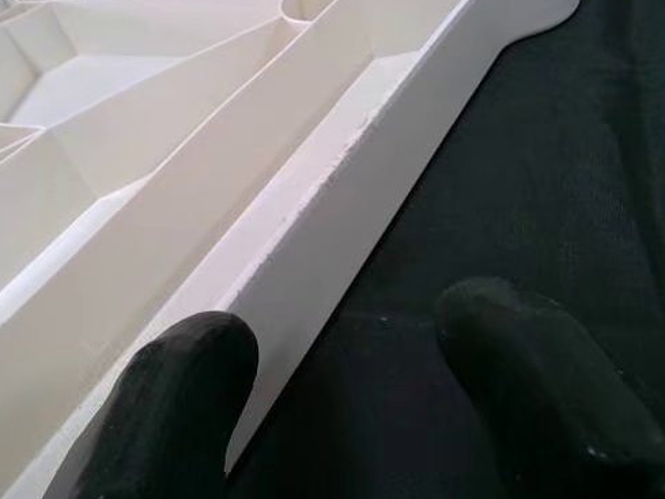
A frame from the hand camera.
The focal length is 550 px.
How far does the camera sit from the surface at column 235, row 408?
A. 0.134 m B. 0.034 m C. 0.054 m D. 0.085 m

D

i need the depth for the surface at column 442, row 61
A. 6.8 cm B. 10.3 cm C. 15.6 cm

C

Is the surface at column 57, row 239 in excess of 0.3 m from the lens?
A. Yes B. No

B

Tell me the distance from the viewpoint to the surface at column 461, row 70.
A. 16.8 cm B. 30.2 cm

A

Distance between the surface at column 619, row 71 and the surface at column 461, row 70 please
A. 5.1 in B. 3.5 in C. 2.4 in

C

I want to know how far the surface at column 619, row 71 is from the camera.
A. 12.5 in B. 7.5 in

B

